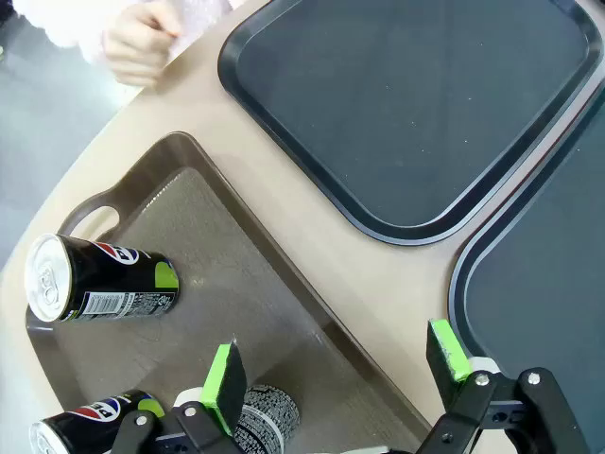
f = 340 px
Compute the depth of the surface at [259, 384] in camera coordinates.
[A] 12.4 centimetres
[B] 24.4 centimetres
[B] 24.4 centimetres

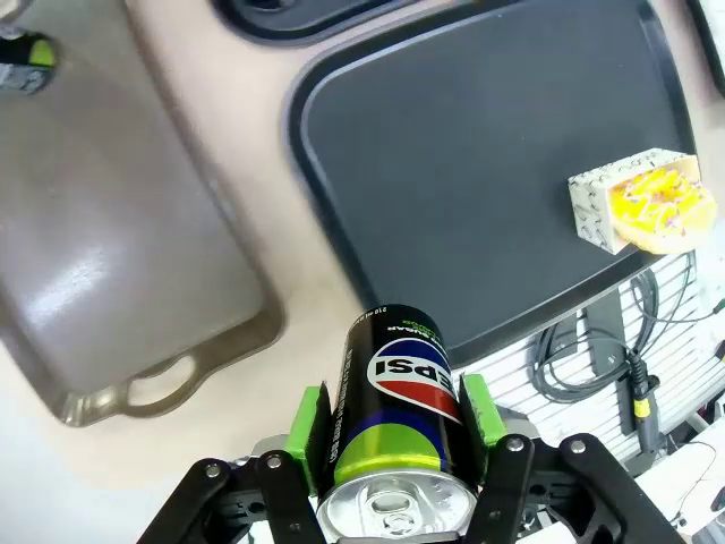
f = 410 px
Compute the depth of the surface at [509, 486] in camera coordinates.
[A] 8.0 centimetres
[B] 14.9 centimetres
[A] 8.0 centimetres

